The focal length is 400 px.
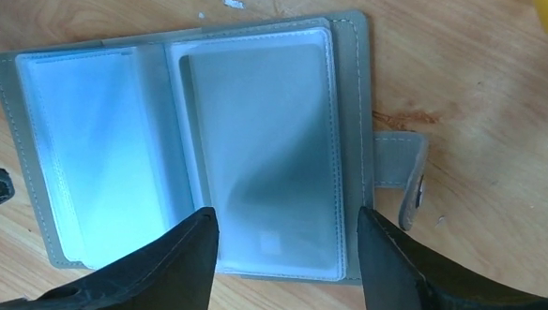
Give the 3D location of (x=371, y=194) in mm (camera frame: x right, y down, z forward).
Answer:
(36, 15, 146)

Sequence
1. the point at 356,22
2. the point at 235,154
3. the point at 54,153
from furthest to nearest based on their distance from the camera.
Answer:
the point at 54,153
the point at 235,154
the point at 356,22

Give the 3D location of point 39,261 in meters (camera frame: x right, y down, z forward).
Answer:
(-0.124, 0.057, 0.215)

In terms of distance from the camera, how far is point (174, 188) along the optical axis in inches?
6.44

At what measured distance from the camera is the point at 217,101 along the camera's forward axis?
15.0 cm

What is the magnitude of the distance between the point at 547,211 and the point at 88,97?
6.92 inches

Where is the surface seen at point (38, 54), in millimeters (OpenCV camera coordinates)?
(-95, -40, 166)

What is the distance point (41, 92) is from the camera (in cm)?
16.9

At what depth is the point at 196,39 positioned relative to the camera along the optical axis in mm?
147

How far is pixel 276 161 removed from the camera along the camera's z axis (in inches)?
5.90

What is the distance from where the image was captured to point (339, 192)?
14.7 cm

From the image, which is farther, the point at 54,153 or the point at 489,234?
the point at 54,153

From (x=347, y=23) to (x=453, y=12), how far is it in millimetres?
33

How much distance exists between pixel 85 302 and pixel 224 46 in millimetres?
101

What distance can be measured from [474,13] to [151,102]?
0.116 metres

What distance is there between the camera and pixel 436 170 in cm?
14.2

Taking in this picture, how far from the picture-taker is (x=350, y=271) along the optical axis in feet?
0.512

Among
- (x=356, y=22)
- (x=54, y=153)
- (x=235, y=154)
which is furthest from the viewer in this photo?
(x=54, y=153)

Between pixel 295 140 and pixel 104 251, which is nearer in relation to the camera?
pixel 295 140

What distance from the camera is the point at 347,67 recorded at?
13.5 centimetres

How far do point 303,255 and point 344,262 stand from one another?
0.016 metres

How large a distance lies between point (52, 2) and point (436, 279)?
6.80 inches
